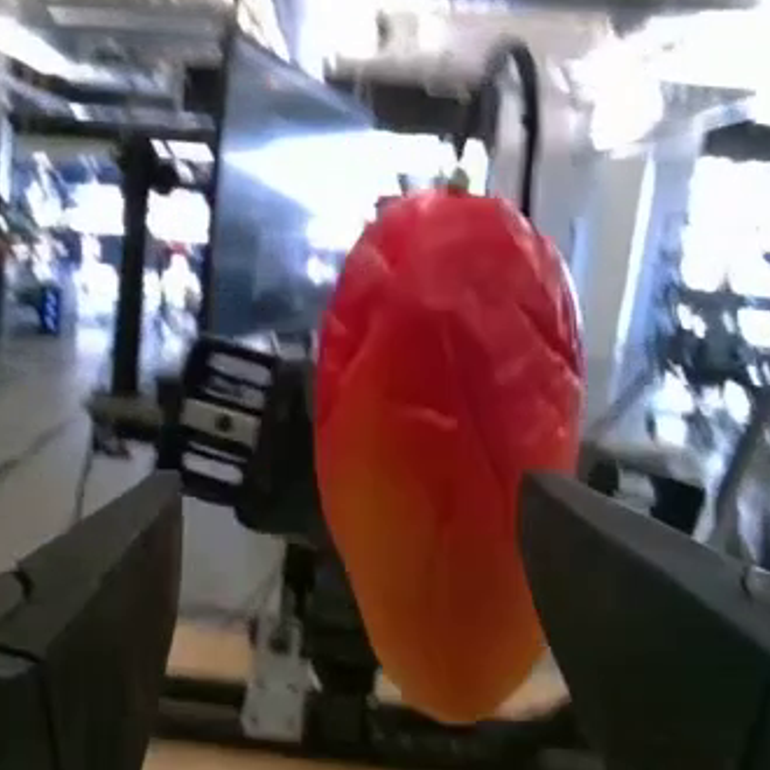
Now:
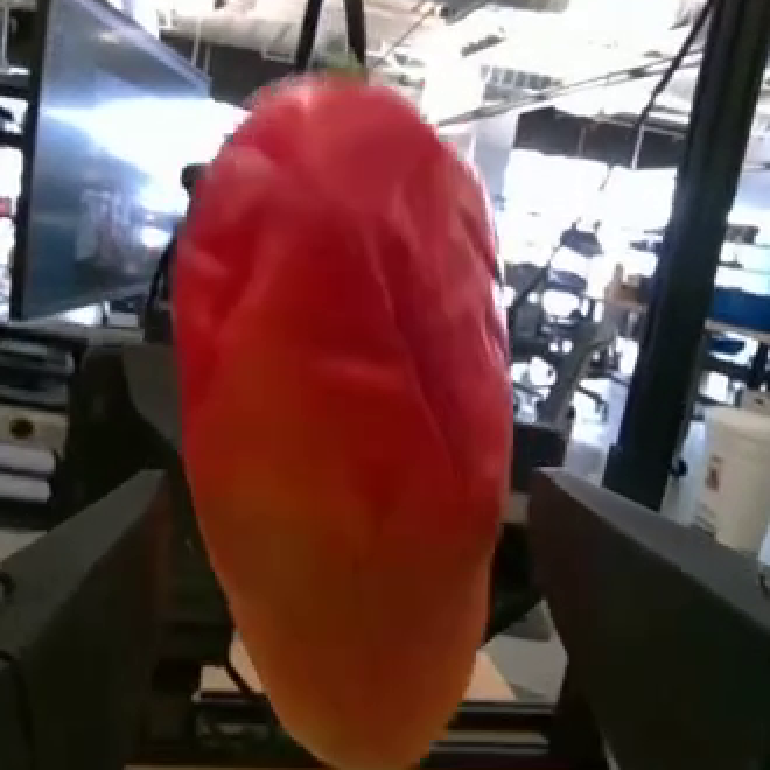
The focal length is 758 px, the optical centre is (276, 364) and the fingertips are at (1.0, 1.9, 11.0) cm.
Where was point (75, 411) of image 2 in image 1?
[265, 413]
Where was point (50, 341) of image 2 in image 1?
[250, 356]
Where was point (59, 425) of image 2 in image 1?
[251, 423]
